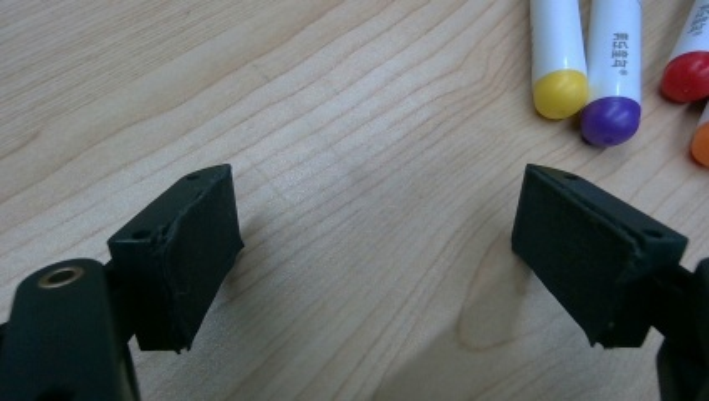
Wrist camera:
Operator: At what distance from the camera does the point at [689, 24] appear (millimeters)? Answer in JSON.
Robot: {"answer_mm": 121}
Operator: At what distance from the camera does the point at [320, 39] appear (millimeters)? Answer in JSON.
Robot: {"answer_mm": 132}
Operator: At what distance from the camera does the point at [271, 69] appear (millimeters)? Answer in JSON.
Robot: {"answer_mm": 126}
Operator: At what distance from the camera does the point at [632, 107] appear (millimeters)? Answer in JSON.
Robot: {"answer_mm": 103}
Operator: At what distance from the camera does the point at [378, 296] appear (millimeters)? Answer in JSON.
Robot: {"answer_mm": 95}
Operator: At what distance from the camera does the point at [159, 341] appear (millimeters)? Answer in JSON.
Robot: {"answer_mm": 62}
